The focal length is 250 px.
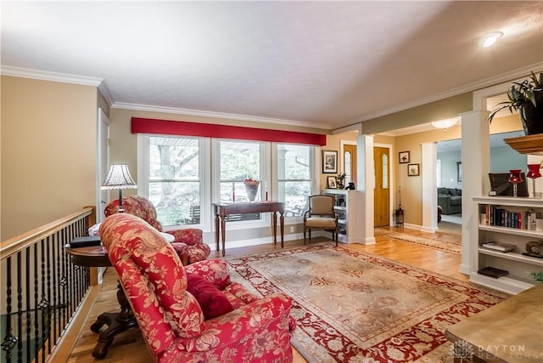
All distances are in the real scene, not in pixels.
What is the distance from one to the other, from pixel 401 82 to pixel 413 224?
4376 millimetres

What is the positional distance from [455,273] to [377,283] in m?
1.20

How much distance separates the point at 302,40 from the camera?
2152 millimetres

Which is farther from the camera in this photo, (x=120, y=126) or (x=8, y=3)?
(x=120, y=126)

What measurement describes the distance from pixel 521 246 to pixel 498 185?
72 centimetres

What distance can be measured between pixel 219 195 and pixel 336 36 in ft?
10.6

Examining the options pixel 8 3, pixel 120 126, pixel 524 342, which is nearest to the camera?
pixel 524 342

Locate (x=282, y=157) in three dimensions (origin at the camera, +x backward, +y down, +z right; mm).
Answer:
(-5184, -485, 234)

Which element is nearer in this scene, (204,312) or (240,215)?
(204,312)

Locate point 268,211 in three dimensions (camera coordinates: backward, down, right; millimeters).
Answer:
(-4547, 532, -53)

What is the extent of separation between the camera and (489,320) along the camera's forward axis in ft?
4.22

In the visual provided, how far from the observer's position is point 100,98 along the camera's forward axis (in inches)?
127

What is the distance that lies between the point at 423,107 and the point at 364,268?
254 centimetres

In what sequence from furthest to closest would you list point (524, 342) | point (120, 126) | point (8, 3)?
point (120, 126) > point (8, 3) > point (524, 342)

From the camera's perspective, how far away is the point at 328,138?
18.6 ft

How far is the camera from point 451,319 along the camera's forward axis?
2193 mm

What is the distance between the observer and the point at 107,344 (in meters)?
1.82

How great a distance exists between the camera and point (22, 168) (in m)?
2.75

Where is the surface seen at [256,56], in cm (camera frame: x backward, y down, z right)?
(-243, -119, -14)

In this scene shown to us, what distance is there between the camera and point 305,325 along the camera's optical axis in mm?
2145

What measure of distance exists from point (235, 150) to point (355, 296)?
3150 millimetres

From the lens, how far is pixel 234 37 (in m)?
2.09

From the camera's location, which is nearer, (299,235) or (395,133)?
(299,235)
